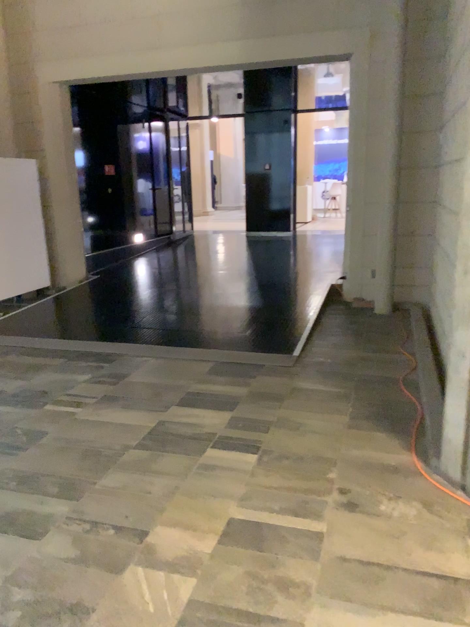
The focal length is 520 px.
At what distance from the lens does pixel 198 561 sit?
84.6 inches

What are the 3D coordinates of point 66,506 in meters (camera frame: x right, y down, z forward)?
(-0.82, 0.98, 2.53)

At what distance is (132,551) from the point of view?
2.21m

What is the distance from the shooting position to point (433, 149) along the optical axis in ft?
15.4

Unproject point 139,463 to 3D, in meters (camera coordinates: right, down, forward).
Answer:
(-0.53, 0.88, 2.91)

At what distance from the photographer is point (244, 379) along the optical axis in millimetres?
4141

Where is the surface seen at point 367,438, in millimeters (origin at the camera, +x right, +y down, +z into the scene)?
(804, 795, 3131)

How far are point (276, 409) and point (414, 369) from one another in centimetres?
127

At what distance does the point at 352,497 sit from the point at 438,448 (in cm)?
60

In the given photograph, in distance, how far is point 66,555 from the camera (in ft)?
7.19

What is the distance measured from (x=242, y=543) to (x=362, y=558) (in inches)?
19.9

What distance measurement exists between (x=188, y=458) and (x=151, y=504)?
1.53 ft

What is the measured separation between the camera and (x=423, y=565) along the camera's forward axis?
211 cm

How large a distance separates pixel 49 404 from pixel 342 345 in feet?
8.63

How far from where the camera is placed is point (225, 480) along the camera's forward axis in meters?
2.73

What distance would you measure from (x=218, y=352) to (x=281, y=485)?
2.19 meters

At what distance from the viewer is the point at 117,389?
3988 mm

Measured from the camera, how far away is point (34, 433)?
10.8 feet
